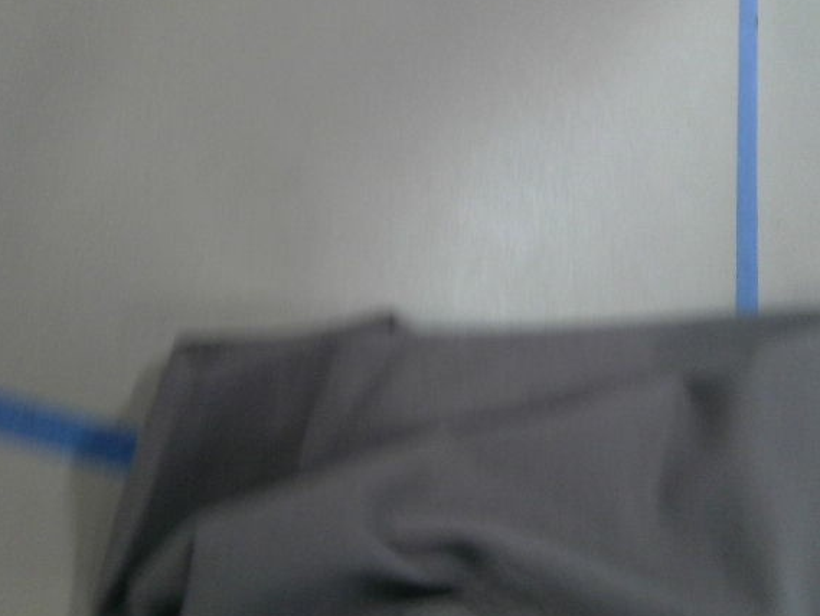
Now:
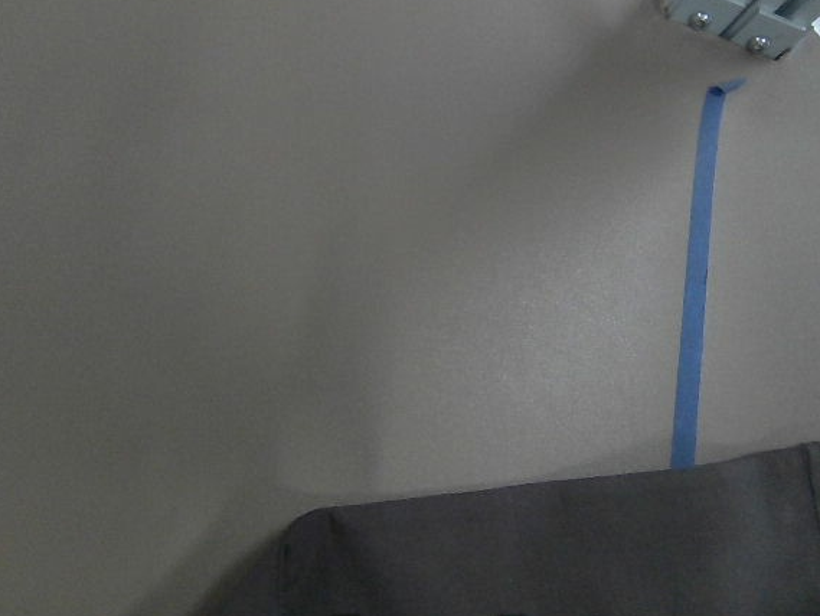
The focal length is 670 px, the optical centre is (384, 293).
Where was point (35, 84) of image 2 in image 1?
out of view
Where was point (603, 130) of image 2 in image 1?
out of view
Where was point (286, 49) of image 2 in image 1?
out of view
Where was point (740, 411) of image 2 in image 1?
[790, 142]
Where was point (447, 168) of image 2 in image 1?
out of view
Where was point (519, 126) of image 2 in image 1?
out of view
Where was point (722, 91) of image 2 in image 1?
out of view
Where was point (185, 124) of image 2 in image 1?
out of view
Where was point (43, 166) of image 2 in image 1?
out of view
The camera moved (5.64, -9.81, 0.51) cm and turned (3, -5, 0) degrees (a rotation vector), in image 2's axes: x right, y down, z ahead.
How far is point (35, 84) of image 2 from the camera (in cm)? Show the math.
Match in image 1: out of view, so can't triangulate
Estimated depth: about 25.4 cm
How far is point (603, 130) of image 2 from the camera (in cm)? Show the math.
Match in image 1: out of view, so can't triangulate
Estimated depth: about 30.6 cm
